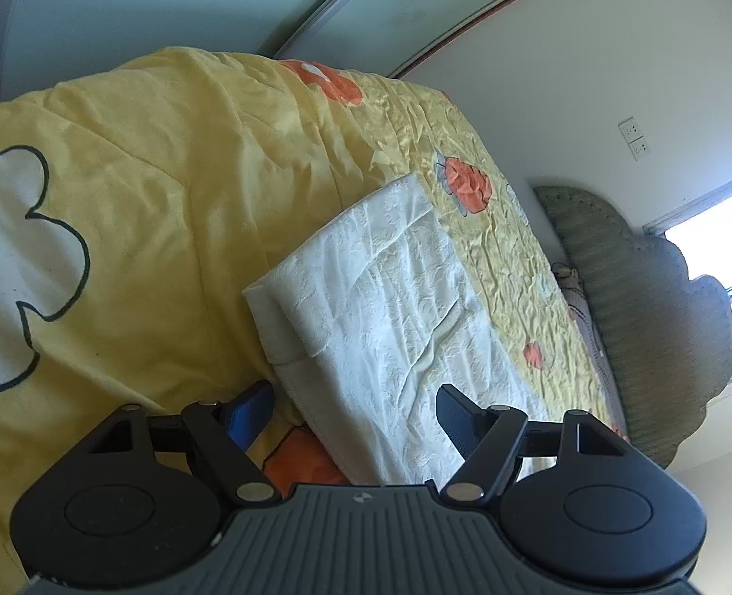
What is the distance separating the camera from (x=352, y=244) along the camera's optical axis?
19.5cm

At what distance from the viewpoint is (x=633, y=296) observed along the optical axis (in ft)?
4.299

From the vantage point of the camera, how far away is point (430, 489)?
0.060 m

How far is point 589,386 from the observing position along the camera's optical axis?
2.484ft

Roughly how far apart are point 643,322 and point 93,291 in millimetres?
1896

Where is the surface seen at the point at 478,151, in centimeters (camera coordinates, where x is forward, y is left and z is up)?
(63.3, -21.9, 28.5)

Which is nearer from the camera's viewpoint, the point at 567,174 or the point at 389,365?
the point at 389,365

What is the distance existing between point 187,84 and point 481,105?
1.453 meters

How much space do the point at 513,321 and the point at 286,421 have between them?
36.3cm

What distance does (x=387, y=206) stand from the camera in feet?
0.747

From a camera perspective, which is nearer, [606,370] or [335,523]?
[335,523]

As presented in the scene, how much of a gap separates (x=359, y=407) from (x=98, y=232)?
0.132m

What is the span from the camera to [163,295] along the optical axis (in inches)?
4.90

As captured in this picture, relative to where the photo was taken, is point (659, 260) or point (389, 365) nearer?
point (389, 365)

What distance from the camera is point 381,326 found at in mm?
200

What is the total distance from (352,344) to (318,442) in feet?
0.161

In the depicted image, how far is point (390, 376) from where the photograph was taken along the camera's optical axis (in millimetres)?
194

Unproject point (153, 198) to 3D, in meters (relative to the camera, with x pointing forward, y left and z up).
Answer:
(0.129, 0.090, 0.043)

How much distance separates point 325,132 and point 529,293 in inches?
17.49

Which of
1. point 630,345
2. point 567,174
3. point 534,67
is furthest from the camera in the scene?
point 630,345

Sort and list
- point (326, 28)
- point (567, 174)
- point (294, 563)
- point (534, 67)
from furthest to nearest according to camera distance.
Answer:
point (567, 174) → point (534, 67) → point (326, 28) → point (294, 563)

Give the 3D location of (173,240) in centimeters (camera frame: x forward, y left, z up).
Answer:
(13.2, 8.0, 2.4)

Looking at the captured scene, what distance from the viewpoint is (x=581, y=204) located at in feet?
4.181
